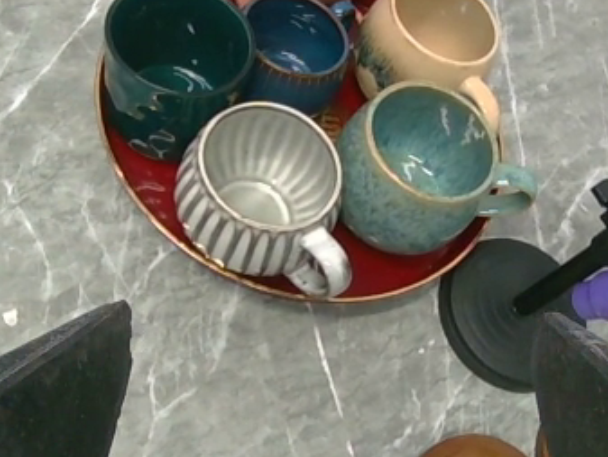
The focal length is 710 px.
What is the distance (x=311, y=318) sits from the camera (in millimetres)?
468

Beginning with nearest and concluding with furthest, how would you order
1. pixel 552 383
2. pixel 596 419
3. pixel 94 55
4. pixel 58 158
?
pixel 596 419, pixel 552 383, pixel 58 158, pixel 94 55

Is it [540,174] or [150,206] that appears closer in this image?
[150,206]

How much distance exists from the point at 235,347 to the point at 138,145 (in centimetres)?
14.7

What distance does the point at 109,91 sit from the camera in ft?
1.496

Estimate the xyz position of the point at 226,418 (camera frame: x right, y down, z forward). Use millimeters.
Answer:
(-46, 113, 425)

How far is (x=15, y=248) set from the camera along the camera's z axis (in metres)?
0.440

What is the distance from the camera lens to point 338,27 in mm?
499

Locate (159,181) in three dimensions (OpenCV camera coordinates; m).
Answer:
(-0.094, -0.031, 0.476)

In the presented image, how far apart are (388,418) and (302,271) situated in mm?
110

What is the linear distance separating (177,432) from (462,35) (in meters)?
0.343

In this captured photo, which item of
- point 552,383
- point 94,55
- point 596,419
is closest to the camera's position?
point 596,419

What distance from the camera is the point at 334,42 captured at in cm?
50.4

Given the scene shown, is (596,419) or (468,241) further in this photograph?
(468,241)

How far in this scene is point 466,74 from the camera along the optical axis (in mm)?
487

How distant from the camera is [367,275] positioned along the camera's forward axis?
481mm

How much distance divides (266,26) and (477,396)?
29.8 centimetres

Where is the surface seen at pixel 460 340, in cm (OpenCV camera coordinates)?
(10.8, 7.7, 47.7)

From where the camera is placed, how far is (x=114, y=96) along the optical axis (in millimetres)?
448

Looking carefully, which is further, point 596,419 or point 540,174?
point 540,174

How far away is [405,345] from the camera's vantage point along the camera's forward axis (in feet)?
1.562

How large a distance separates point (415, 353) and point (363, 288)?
0.057 m

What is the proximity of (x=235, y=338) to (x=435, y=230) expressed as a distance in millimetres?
144
